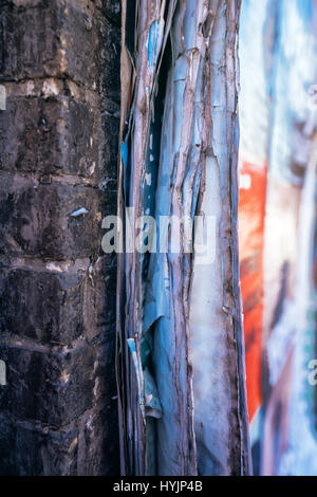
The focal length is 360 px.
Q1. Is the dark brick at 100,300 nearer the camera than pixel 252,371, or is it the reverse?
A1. the dark brick at 100,300

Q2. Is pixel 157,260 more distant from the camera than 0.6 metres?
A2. nope

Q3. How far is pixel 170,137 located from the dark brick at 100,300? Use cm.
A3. approximately 14.3 centimetres

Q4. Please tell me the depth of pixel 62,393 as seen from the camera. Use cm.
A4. approximately 26.6 centimetres

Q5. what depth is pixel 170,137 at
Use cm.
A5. approximately 28.1 centimetres

